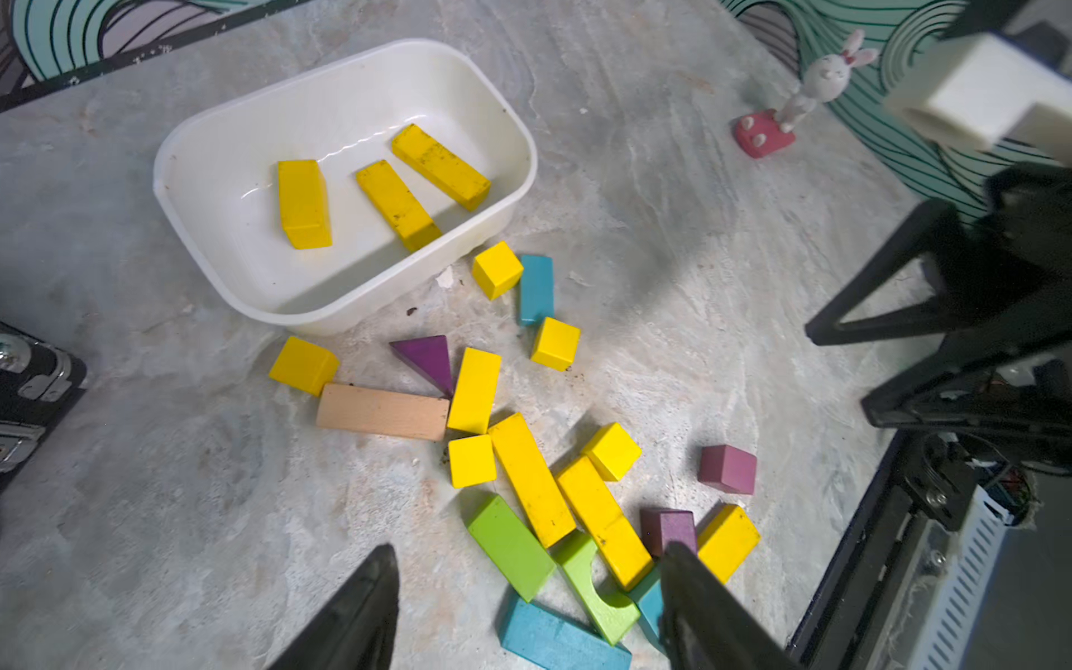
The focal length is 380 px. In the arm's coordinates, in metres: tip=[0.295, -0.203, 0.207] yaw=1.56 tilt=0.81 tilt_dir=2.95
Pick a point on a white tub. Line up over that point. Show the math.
White tub: at (348, 63)
Going straight down, the gripper lands at: (483, 506)
Error right in the image ≈ -0.118 m
Error up in the image ≈ 0.302 m
Image right, in the arm's axes = (cos(yaw), sin(yaw)) = (cos(1.56), sin(1.56)) = (0.011, 1.000)
Image up, in the arm's axes = (-sin(yaw), cos(yaw)) = (-1.000, 0.011)
Move = error right × image right + error up × image up = -0.118 × (0.011, 1.000) + 0.302 × (-1.000, 0.011) = (-0.303, -0.115) m
Goal = tip + move = (0.295, -0.203) + (-0.303, -0.115) = (-0.008, -0.318) m
Length of the move = √((-0.303)² + (-0.115)²) = 0.324 m
Lined up already (within 0.02 m)? 0.324 ≥ 0.02, so no
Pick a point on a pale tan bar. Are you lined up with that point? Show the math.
Pale tan bar: at (383, 411)
Going straight down, the gripper lands at: (483, 506)
Error right in the image ≈ -0.073 m
Error up in the image ≈ 0.060 m
Image right, in the arm's axes = (cos(yaw), sin(yaw)) = (cos(1.56), sin(1.56)) = (0.011, 1.000)
Image up, in the arm's axes = (-sin(yaw), cos(yaw)) = (-1.000, 0.011)
Move = error right × image right + error up × image up = -0.073 × (0.011, 1.000) + 0.060 × (-1.000, 0.011) = (-0.061, -0.072) m
Goal = tip + move = (0.295, -0.203) + (-0.061, -0.072) = (0.234, -0.275) m
Length of the move = √((-0.061)² + (-0.072)²) = 0.094 m
Lined up (within 0.02 m)? 0.094 ≥ 0.02, so no
